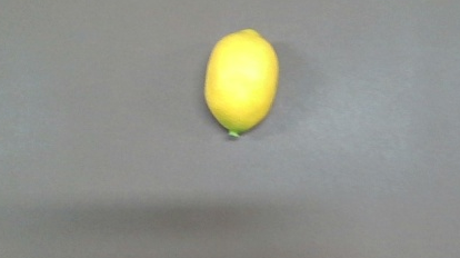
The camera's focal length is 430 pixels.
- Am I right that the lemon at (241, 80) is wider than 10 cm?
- no
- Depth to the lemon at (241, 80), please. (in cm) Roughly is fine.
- about 35 cm
